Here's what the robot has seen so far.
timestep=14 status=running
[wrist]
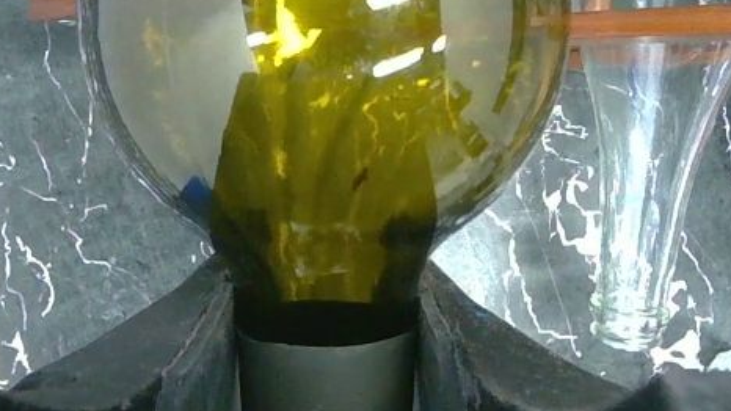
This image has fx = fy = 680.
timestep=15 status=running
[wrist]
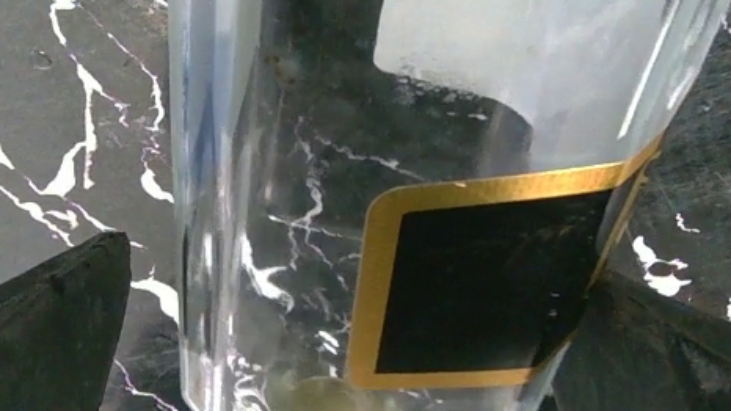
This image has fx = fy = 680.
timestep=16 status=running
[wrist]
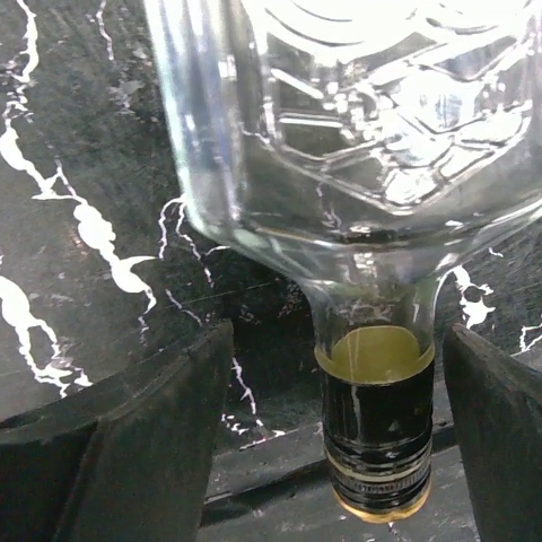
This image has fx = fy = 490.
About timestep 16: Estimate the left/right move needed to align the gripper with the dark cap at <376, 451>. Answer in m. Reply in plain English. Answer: Lining my fingers up with the dark cap at <376, 451> takes a sideways move of 0.011m to the right.
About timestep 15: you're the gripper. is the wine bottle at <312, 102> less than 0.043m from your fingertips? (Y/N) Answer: N
